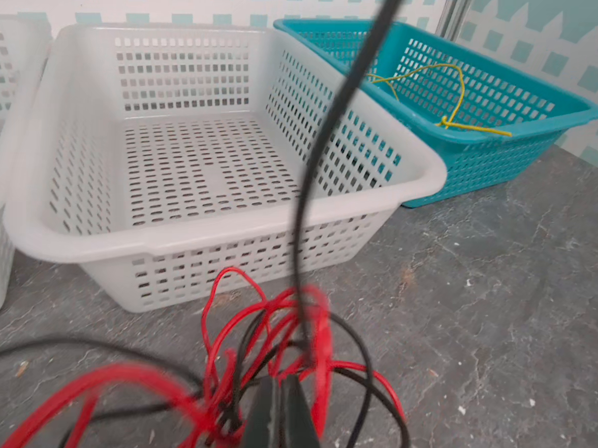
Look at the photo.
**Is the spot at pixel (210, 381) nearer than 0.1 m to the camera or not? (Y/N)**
N

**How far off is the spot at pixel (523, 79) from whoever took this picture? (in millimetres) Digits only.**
455

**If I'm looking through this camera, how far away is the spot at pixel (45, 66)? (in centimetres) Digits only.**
26.1

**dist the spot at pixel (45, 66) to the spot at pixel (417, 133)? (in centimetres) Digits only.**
32.1

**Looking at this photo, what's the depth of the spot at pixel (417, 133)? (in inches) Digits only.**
12.1

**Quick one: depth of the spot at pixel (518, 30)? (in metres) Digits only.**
0.633

